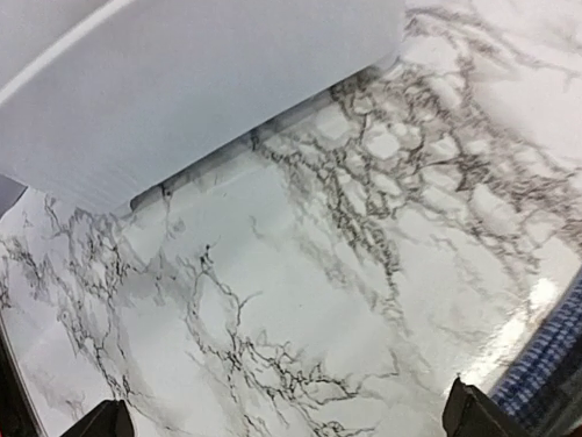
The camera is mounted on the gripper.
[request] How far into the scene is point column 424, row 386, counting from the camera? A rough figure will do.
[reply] Somewhere near 0.21 meters.
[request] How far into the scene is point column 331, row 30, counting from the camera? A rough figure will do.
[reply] Somewhere near 0.23 meters.
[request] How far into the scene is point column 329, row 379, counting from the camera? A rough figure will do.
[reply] Somewhere near 0.23 meters.
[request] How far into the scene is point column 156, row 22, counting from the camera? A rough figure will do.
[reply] Somewhere near 0.17 meters.
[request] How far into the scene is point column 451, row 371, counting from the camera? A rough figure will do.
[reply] Somewhere near 0.21 meters.
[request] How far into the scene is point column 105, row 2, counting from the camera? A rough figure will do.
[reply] Somewhere near 0.36 meters.
